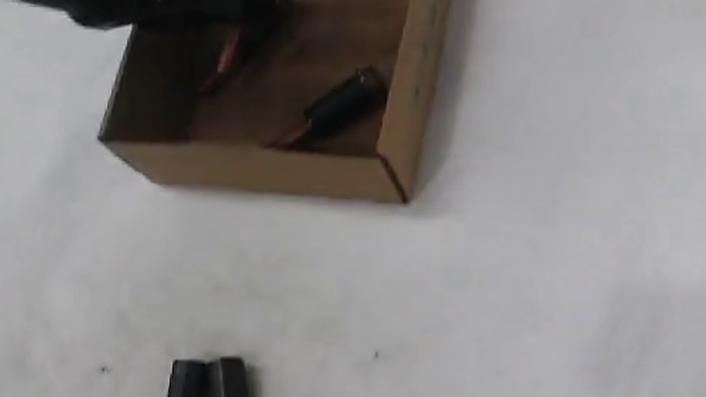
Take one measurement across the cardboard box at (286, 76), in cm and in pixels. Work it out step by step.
Physical span: about 15.9 cm
Endpoints: (122, 64), (433, 88)
Span in the image = sqrt((433 - 122)^2 + (88 - 64)^2) = 312 px
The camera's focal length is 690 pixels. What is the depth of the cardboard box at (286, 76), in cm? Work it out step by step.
Depth = focal length * physical span / span in the image = 690 * 15.9 / 312 = 35.2 cm
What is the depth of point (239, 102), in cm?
39.0
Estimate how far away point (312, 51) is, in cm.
38.5
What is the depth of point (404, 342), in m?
0.321
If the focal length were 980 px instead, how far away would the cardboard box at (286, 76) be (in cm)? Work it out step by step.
Depth = focal length * physical span / span in the image = 980 * 15.9 / 312 = 49.9 cm
